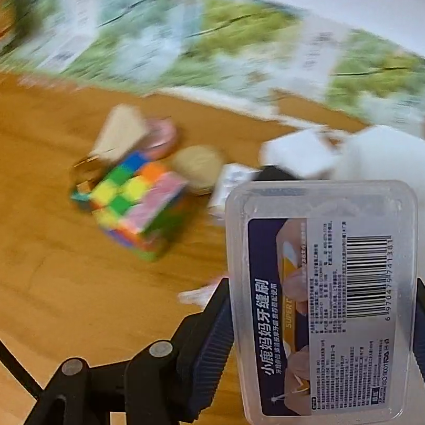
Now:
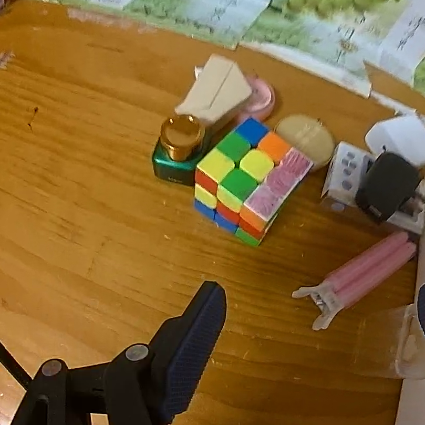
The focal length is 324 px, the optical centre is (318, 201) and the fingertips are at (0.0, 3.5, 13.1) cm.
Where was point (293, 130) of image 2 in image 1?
[186, 159]
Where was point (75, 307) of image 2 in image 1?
[19, 316]
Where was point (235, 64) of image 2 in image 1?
[136, 109]
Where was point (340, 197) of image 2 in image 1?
[221, 212]
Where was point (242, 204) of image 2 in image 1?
[121, 222]
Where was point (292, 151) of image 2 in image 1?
[165, 175]
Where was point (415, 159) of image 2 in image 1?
[305, 169]
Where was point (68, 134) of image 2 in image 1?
[18, 180]
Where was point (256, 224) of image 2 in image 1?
[136, 238]
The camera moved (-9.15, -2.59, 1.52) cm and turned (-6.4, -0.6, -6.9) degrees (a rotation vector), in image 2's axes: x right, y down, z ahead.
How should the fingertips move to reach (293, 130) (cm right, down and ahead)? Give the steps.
Match in image 1: (186, 159)
Lens distortion: too large to triangulate
Estimated depth ≈ 26.4 cm
Right of the camera ≈ -2.1 cm
Down from the camera ≈ -6.0 cm
From the fingertips = (right, down, depth) - fingertips = (-2.1, -6.0, 26.4) - (0.0, 3.5, 13.1) = (-2.1, -9.5, 13.3) cm
Between the fingers? no
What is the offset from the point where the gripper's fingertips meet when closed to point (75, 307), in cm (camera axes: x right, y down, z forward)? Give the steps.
Match in image 1: (19, 316)
Lens distortion: too large to triangulate
Estimated depth ≈ 16.1 cm
Right of the camera ≈ -16.1 cm
Down from the camera ≈ 7.0 cm
From the fingertips = (right, down, depth) - fingertips = (-16.1, 7.0, 16.1) - (0.0, 3.5, 13.1) = (-16.1, 3.5, 3.0) cm
Between the fingers? no
